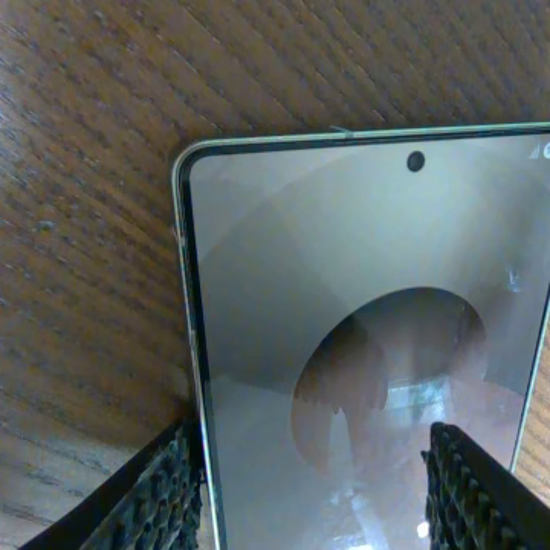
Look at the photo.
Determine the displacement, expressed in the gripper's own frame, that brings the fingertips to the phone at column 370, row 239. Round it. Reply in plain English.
The gripper should go 1 cm right, 4 cm up and 1 cm forward.
